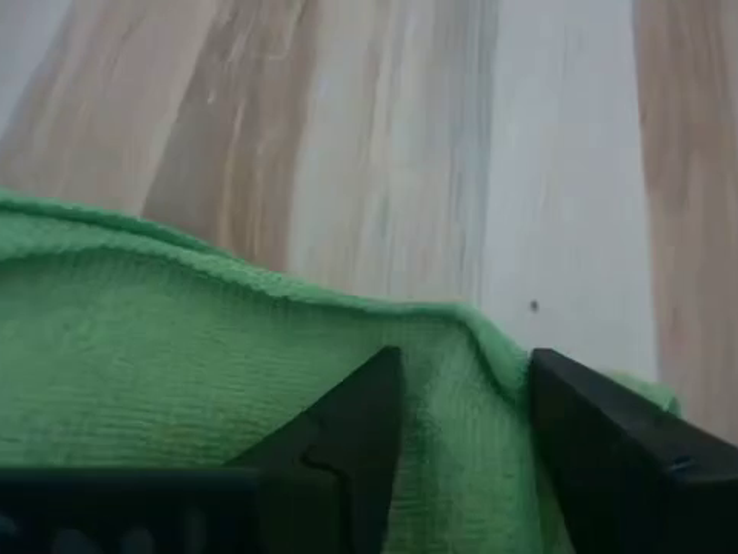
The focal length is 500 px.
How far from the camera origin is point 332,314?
0.378ft

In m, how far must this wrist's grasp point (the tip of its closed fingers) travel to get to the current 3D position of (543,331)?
0.023

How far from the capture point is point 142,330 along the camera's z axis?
0.115 meters

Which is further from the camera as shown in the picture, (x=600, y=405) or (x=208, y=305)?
(x=208, y=305)

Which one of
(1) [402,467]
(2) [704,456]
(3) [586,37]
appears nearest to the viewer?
(2) [704,456]

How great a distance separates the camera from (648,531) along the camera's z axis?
0.191 ft

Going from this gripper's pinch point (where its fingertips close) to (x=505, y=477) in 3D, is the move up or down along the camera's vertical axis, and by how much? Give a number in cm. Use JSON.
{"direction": "down", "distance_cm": 2.2}

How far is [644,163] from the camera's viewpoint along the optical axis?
13.2 centimetres

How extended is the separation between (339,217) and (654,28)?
0.121 m

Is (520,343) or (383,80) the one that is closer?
(520,343)

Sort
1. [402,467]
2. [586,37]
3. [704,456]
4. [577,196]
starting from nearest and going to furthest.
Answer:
[704,456], [402,467], [577,196], [586,37]

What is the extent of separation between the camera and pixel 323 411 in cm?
7.4

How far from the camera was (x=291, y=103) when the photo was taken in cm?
14.3

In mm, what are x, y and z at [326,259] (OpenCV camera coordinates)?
(-10, -4, 125)

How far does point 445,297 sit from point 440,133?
4.9 centimetres

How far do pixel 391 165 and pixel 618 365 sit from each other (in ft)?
0.250

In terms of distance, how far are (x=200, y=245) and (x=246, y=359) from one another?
0.099 feet

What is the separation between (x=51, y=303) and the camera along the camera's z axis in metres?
0.118

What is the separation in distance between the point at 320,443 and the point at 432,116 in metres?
0.104

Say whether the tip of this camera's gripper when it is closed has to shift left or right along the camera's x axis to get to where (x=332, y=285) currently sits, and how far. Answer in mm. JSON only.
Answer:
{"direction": "left", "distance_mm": 30}

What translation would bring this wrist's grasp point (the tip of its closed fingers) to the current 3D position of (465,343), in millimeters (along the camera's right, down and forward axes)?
(0, -4, 4)

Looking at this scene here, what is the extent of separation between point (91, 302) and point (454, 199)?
0.089 metres

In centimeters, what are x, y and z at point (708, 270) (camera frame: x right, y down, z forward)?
(8.7, -0.2, 12.0)

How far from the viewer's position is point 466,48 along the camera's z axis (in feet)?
0.492

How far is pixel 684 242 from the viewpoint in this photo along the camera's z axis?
123 mm

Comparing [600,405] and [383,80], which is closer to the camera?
[600,405]

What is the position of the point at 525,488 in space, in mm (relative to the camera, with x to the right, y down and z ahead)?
(32, 43, 99)
